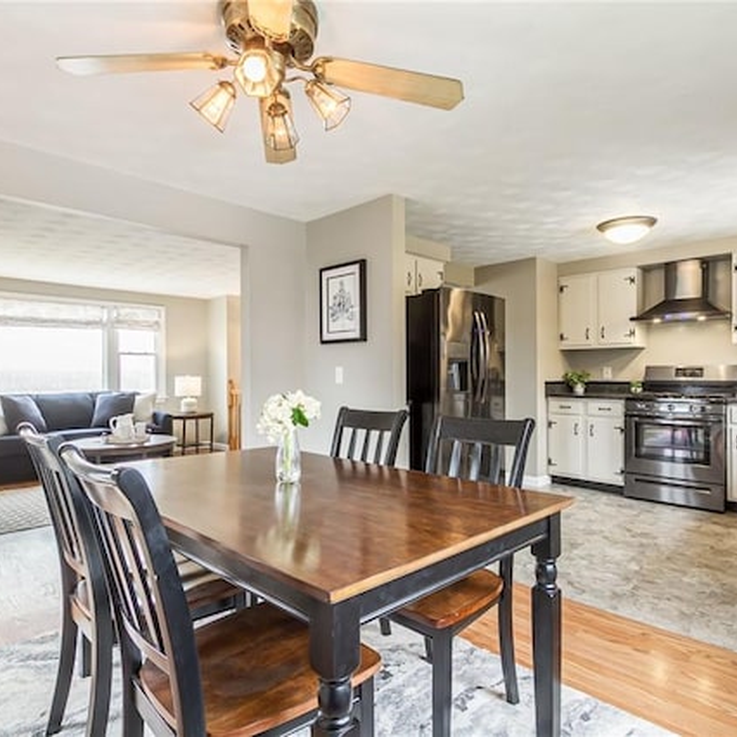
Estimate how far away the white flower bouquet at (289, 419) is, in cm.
172.5
